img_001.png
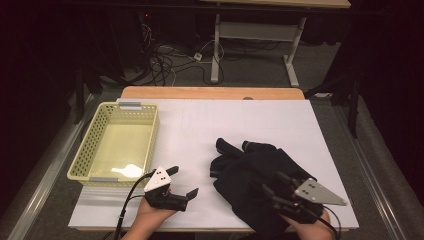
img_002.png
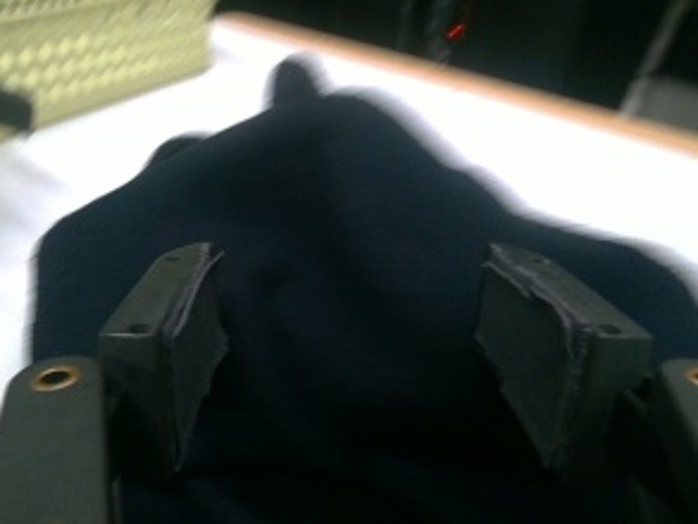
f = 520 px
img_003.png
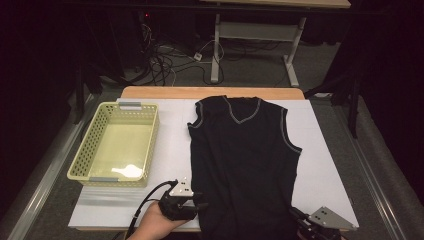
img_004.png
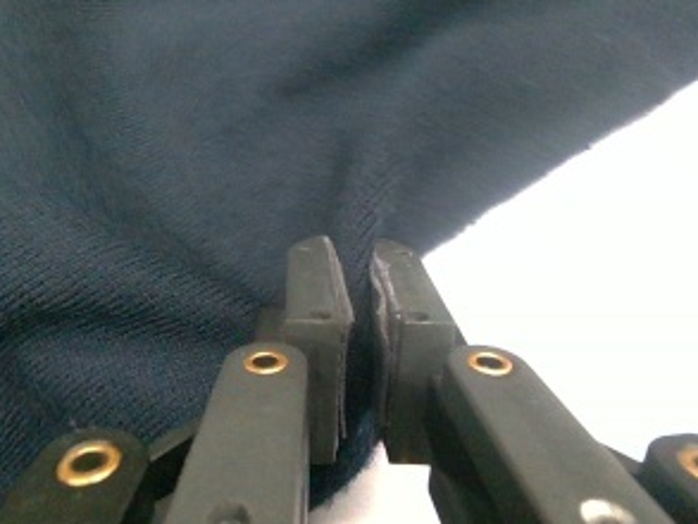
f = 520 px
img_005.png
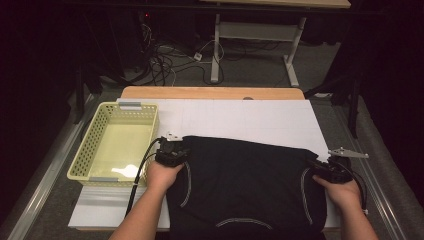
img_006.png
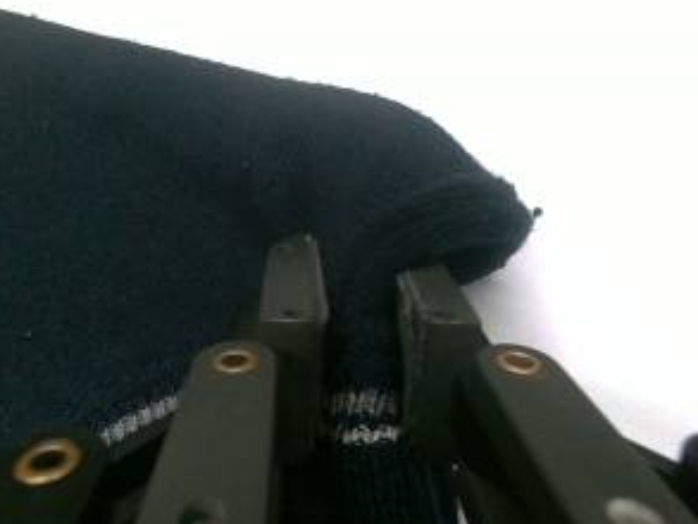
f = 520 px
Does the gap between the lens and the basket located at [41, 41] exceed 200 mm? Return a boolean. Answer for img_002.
True
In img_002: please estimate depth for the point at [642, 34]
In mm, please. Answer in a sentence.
The point at [642, 34] is at a depth of 1464 mm.
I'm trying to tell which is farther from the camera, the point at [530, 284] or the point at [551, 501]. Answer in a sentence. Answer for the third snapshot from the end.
Between the point at [530, 284] and the point at [551, 501], the greater distance from the camera belongs to the point at [530, 284].
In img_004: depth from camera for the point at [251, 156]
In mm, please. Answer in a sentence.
The point at [251, 156] is at a depth of 165 mm.
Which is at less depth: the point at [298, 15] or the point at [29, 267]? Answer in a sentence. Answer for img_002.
In the depth comparison of the point at [298, 15] and the point at [29, 267], the closer one is the point at [29, 267].
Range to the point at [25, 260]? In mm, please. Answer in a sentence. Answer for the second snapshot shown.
The estimated depth of the point at [25, 260] from the camera is 260 mm.
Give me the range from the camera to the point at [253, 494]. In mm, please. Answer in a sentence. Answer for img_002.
In camera coordinates, the point at [253, 494] has a depth of 160 mm.
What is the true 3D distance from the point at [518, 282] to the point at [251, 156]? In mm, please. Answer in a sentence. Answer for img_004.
The estimated distance from the point at [251, 156] to the point at [518, 282] is 92 mm.
